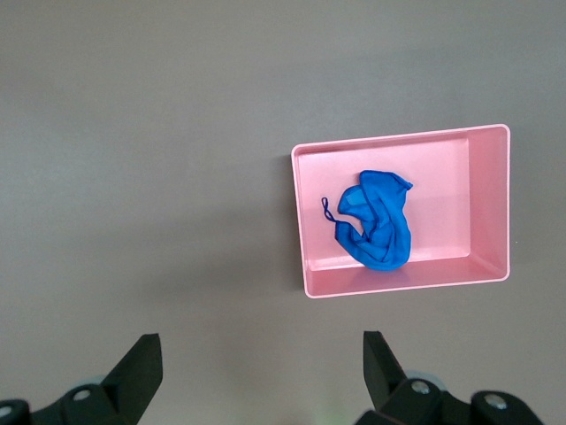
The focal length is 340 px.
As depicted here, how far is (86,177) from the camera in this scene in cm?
62.7

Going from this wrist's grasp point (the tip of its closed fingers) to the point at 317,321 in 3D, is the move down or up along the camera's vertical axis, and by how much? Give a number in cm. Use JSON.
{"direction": "down", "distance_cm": 14.9}

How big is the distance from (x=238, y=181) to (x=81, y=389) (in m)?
0.527

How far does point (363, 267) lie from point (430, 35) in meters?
0.416

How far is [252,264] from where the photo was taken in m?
0.645

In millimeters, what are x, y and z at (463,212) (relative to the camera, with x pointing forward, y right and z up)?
(616, 324, 2)

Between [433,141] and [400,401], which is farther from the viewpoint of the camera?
[433,141]

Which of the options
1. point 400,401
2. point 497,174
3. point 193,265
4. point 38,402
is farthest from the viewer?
point 38,402

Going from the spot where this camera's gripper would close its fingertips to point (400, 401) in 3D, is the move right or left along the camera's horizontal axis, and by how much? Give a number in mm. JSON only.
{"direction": "right", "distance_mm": 44}

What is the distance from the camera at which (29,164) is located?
625 millimetres

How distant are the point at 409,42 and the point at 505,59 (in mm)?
166

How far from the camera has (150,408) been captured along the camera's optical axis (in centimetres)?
70.3

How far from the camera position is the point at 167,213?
63.3cm

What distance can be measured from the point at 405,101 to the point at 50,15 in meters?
0.627

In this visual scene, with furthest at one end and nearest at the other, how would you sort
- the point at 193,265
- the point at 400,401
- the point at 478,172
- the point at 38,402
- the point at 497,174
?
the point at 38,402 > the point at 193,265 > the point at 478,172 > the point at 497,174 > the point at 400,401

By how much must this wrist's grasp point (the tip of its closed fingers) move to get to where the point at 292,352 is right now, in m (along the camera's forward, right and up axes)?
(0.510, 0.025, -0.214)

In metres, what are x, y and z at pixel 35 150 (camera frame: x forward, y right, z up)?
(0.621, -0.457, 0.117)

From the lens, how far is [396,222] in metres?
0.585

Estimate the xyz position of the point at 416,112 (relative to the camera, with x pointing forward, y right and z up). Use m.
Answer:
(0.592, 0.228, 0.177)

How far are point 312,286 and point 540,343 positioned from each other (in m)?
0.472

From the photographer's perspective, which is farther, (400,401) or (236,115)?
(236,115)

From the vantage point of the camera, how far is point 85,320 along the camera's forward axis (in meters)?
0.674

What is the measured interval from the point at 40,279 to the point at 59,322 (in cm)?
9.5

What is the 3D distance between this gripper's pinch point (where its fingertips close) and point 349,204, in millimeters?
469

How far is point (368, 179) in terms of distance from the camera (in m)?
0.587

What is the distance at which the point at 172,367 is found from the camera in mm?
685
